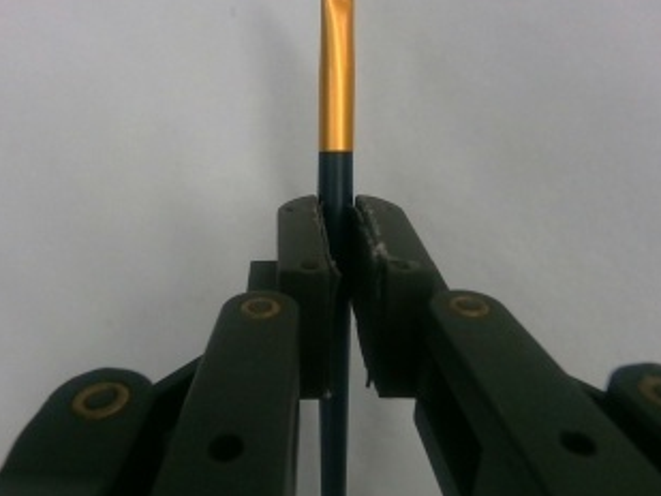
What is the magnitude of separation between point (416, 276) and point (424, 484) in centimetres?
8.1

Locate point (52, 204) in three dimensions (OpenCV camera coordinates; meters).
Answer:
(-0.078, -0.012, 0.126)

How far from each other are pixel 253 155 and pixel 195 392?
8.9 centimetres

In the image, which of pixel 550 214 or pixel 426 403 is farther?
pixel 550 214

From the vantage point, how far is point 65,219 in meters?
0.13

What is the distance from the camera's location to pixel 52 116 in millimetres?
128

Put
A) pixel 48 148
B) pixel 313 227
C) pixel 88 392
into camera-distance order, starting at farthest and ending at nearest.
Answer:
pixel 48 148 → pixel 313 227 → pixel 88 392

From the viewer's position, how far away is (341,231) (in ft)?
0.35

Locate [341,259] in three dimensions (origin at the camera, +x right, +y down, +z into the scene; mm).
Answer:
(2, 3, 105)

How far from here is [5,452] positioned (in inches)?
4.74

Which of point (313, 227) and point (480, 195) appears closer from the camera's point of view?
point (313, 227)

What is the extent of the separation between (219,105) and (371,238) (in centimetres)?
7.1

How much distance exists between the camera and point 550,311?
13.8 cm

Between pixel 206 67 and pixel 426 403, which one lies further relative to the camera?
pixel 206 67

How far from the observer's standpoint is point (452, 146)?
0.14 meters

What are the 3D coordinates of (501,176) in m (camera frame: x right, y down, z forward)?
(0.050, -0.021, 0.140)

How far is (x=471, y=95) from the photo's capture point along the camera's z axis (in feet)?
0.46

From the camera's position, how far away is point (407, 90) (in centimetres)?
13.9

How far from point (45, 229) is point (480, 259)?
12.4 cm

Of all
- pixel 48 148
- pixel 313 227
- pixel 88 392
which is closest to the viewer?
pixel 88 392

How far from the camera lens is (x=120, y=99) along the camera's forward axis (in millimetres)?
130

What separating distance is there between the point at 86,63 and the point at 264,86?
0.05m

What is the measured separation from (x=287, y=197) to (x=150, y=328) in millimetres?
53
